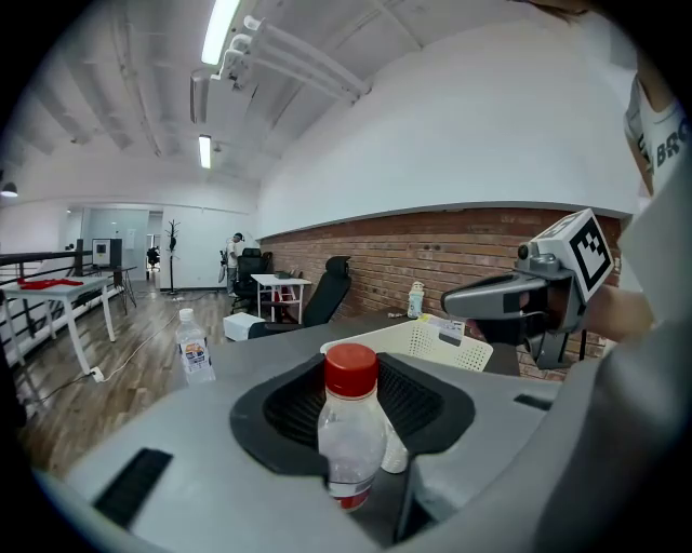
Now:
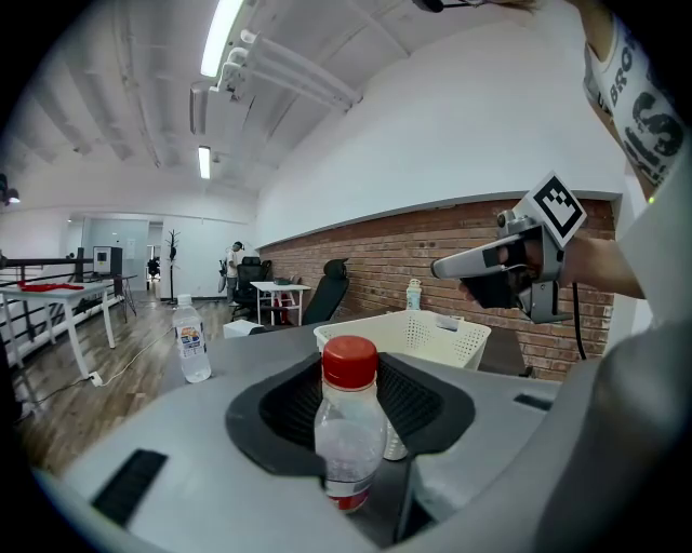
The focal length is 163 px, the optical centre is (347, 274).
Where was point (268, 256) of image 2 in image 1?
[269, 247]
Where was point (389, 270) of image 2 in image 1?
[392, 270]
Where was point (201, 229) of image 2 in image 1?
[201, 219]
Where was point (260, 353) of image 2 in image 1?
[263, 361]
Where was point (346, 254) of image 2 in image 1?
[349, 251]
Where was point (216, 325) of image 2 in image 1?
[216, 317]
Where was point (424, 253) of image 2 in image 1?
[428, 255]
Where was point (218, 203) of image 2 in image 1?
[219, 193]
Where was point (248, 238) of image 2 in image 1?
[248, 228]
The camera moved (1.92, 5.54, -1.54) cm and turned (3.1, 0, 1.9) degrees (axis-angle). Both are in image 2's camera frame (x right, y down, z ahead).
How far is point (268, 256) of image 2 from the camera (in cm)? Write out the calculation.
In image 1: (269, 247)
Lens distortion: small
Without the rotation = (269, 247) rotated by (-3.1, 0, -1.9) degrees = (269, 259)
Parallax in y = 259 - 256 = 3 px, too small to triangulate
Depth ≈ 357.1 cm
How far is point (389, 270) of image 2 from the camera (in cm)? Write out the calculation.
In image 1: (392, 270)
Lens distortion: small
Without the rotation = (392, 270) rotated by (-3.1, 0, -1.9) degrees = (392, 277)
Parallax in y = 277 - 270 = 7 px, too small to triangulate
Depth ≈ 121.9 cm
